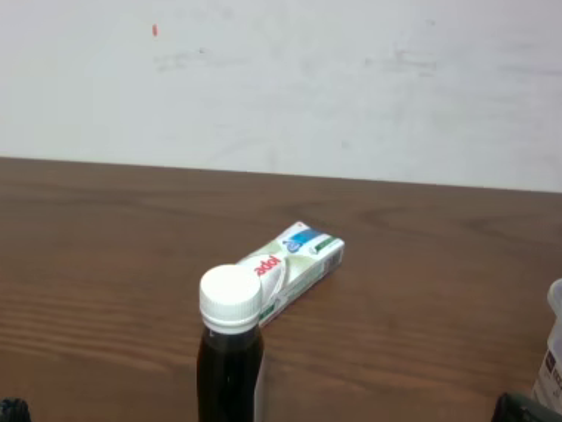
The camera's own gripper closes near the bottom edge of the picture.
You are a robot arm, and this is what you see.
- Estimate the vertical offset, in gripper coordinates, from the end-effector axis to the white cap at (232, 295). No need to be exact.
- It's 5 centimetres down in the gripper's frame.
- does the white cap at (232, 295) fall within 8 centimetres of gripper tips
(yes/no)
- No.
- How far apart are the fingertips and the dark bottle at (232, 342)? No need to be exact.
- 14 centimetres.
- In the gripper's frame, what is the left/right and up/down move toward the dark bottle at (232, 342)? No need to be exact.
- Left by 1 centimetre / down by 7 centimetres.
